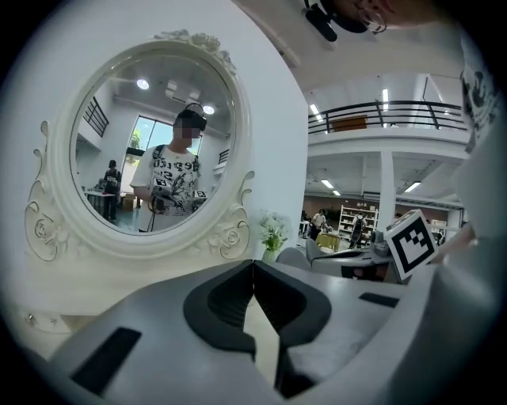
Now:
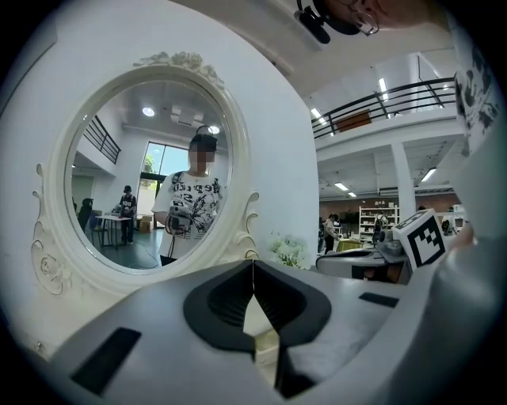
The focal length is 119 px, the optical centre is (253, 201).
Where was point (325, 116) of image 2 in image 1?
[323, 114]
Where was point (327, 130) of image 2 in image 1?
[322, 128]
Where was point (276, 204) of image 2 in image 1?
[267, 186]
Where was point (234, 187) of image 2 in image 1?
[235, 163]
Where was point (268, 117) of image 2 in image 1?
[269, 107]
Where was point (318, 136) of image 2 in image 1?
[312, 132]
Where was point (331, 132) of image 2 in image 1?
[326, 130]
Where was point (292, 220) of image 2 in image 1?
[279, 202]
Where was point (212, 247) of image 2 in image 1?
[211, 214]
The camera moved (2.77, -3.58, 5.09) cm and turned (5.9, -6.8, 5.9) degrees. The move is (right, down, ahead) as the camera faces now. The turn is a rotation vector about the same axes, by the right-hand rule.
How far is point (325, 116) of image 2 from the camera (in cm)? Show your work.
Match in image 1: (323, 114)
Lens distortion: too large to triangulate
Depth by eye ≈ 243.4 cm
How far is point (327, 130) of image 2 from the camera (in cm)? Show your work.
Match in image 1: (322, 128)
Lens distortion: too large to triangulate
Depth by eye ≈ 248.1 cm
